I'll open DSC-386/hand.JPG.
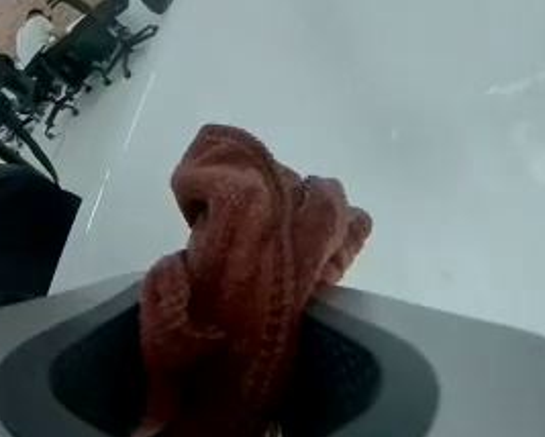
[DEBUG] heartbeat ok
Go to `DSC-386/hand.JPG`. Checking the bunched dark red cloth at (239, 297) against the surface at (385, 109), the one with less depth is the bunched dark red cloth at (239, 297).
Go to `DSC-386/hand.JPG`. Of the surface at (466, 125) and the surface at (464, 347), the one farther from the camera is the surface at (466, 125).
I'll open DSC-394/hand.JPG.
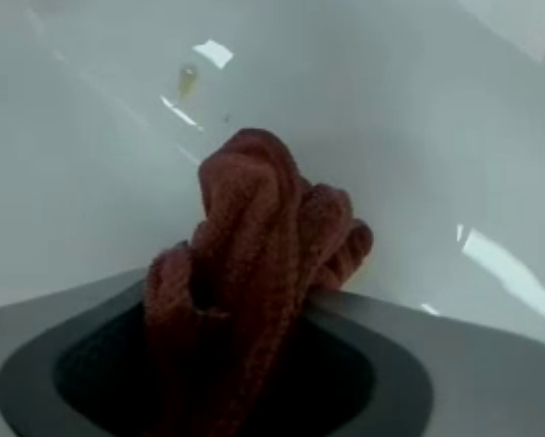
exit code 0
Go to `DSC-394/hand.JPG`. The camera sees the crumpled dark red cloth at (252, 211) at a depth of 0.091 m.
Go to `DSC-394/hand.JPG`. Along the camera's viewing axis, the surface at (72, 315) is 0.071 m out.
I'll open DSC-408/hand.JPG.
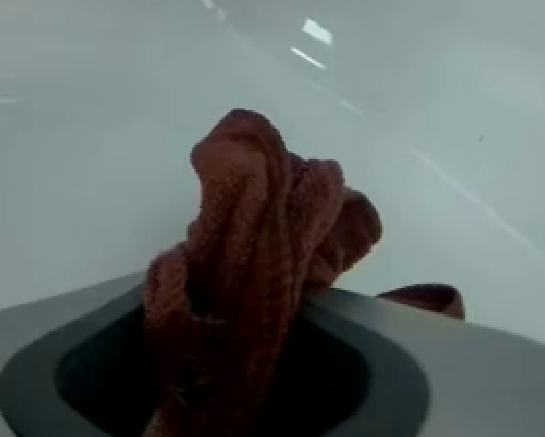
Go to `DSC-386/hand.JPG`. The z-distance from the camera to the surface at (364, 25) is 0.431 m.
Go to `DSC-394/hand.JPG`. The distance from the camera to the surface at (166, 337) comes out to 0.087 m.
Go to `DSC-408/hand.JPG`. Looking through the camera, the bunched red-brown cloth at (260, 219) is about 0.085 m away.
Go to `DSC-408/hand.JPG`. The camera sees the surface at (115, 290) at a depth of 0.086 m.
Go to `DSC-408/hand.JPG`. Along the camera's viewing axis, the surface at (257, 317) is 0.089 m out.
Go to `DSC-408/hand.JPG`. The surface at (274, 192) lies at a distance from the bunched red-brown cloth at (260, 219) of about 0.008 m.
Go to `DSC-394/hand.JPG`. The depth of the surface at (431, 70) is 0.120 m.
